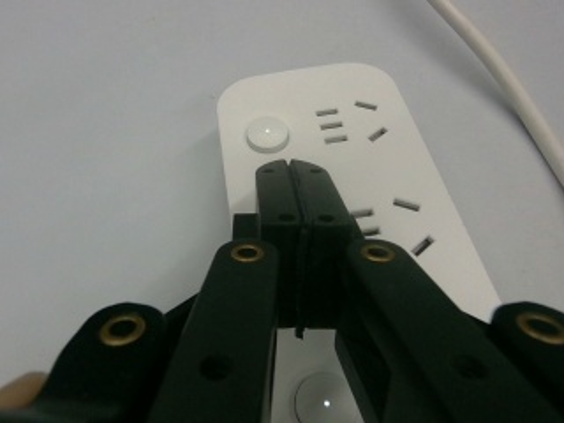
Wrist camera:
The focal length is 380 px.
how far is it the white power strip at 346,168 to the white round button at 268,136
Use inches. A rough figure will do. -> 1
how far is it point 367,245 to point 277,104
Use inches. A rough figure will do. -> 3
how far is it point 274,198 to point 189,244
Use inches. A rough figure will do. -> 3
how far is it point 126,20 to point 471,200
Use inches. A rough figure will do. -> 9
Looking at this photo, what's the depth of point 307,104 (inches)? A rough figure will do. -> 6
